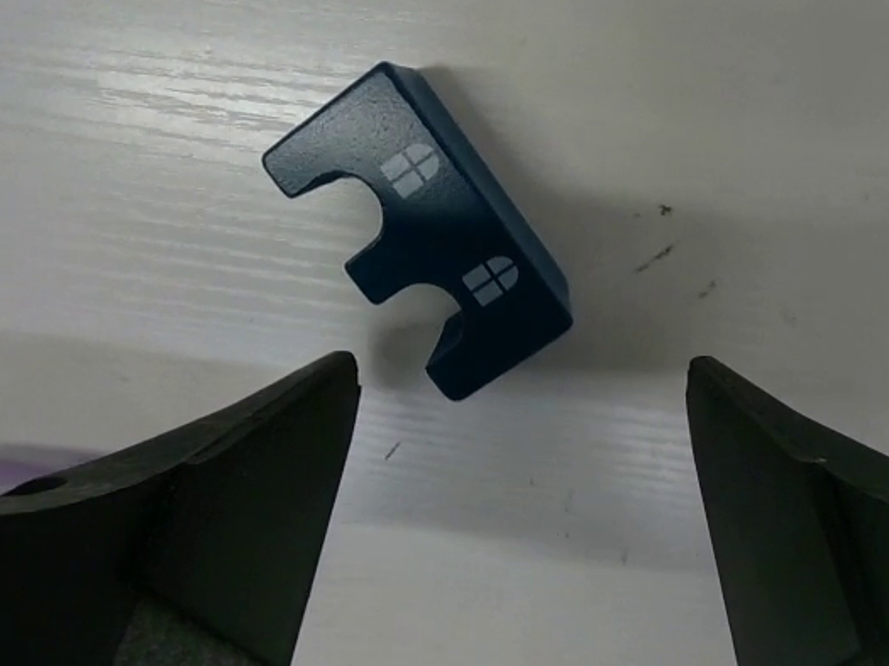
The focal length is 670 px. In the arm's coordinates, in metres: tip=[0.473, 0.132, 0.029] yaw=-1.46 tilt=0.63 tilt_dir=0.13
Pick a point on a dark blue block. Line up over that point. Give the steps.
Dark blue block: pixel (456, 236)
Going straight down, the gripper lands at: (521, 352)
Gap right in the picture: about -0.010 m
Gap up in the picture: about 0.033 m
Picture right, in the arm's axes = (cos(yaw), sin(yaw)) = (cos(-1.46), sin(-1.46)) = (0.111, -0.994)
Picture up, in the arm's axes = (-sin(yaw), cos(yaw)) = (0.994, 0.111)
Move = gap right * picture right + gap up * picture up = -0.010 * (0.111, -0.994) + 0.033 * (0.994, 0.111) = (0.032, 0.014) m
Goal = tip + move = (0.473, 0.132) + (0.032, 0.014) = (0.505, 0.146) m
Length of the move = sqrt(0.032^2 + 0.014^2) = 0.035 m
Lined up before moving (within 0.02 m)? 0.035 >= 0.02, so no
